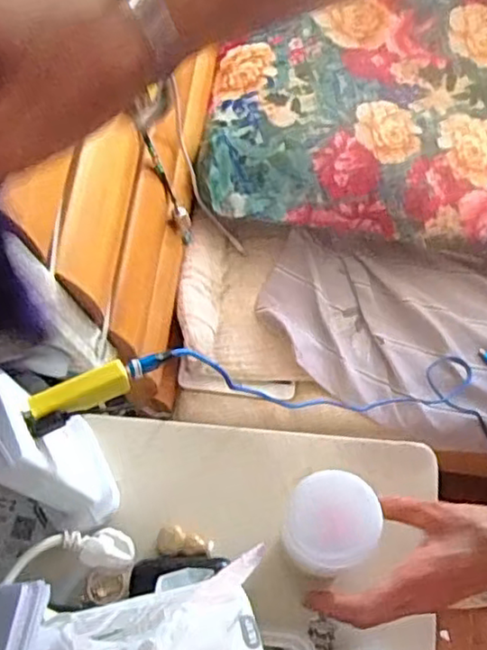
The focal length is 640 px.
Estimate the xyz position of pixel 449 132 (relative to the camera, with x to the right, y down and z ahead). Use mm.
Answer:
(232, -213, 744)

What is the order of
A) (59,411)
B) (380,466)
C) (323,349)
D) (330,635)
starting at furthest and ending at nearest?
1. (323,349)
2. (380,466)
3. (330,635)
4. (59,411)

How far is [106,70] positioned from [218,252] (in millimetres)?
565

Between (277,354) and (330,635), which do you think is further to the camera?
(277,354)

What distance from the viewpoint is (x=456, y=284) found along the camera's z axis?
750 mm

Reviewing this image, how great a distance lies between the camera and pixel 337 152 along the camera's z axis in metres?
0.72

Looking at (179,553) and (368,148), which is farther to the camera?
(368,148)

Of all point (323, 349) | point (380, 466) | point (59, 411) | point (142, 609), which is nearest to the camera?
point (142, 609)

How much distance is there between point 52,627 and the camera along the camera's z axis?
0.32 metres

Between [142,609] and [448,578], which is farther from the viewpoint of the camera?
[448,578]

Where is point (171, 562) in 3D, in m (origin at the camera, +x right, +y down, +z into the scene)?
(-0.053, 0.176, 0.458)

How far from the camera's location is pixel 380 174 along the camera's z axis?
72.0cm

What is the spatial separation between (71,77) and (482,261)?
65.8 cm

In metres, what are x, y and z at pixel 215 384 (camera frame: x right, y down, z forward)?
(-0.032, 0.068, 0.715)

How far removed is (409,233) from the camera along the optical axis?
2.384 ft

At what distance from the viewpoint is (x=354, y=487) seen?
332 mm

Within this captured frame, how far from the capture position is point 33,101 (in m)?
0.18

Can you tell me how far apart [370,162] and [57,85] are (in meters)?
0.58

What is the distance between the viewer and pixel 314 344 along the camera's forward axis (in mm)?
719

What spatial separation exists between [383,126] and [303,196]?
0.393 ft

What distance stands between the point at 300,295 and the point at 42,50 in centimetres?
58.3

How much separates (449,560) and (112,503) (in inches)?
9.87

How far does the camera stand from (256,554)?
1.064ft
